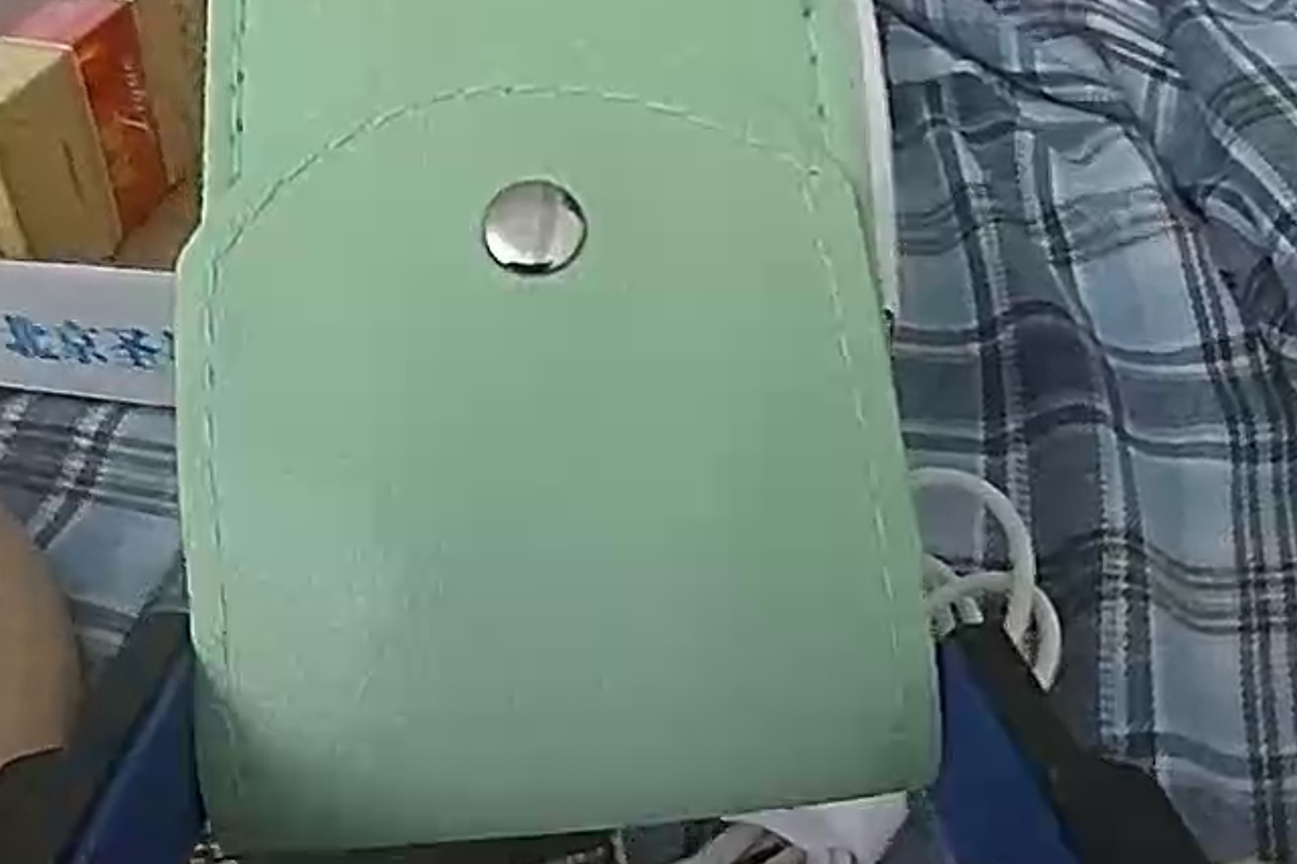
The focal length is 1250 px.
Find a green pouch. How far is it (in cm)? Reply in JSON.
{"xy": [527, 549], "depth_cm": 11.2}
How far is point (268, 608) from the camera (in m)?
0.11
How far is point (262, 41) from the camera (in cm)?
12.9
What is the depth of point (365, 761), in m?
0.11
